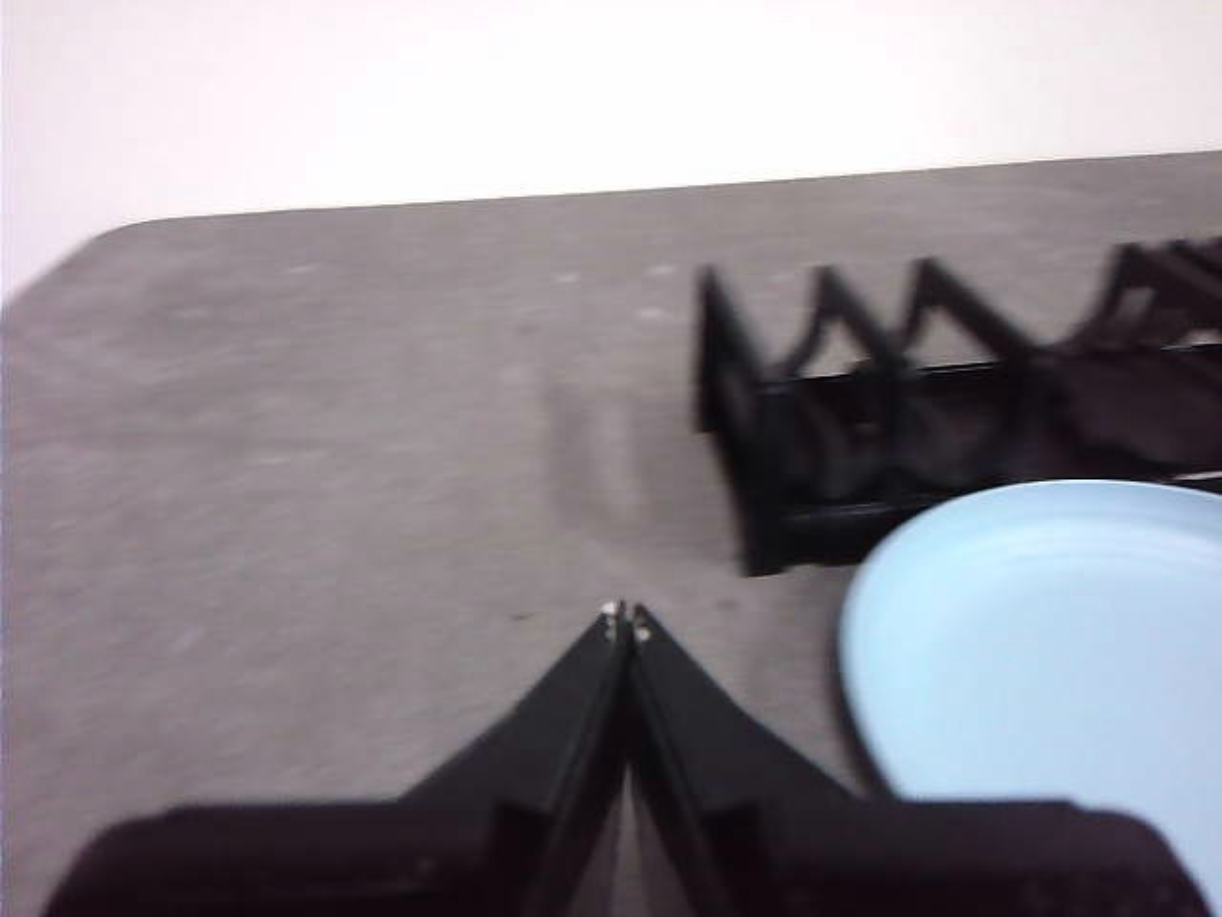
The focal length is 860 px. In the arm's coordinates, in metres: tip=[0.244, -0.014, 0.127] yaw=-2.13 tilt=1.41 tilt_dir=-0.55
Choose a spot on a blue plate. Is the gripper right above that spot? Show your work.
Blue plate: at (1051, 667)
Spot straight below the gripper: below the picture
Error right in the picture: about 0.133 m
Error up in the picture: about 0.119 m
Picture right, in the arm's axes = (cos(yaw), sin(yaw)) = (cos(-2.13), sin(-2.13)) = (-0.531, -0.848)
Picture up, in the arm's axes = (-sin(yaw), cos(yaw)) = (0.848, -0.531)
Move = error right * picture right + error up * picture up = 0.133 * (-0.531, -0.848) + 0.119 * (0.848, -0.531) = (0.030, -0.176) m
Goal = tip + move = (0.244, -0.014) + (0.030, -0.176) = (0.274, -0.190) m
Length of the move = sqrt(0.030^2 + (-0.176)^2) = 0.179 m
Lined up (within 0.02 m)? 0.179 >= 0.02, so no
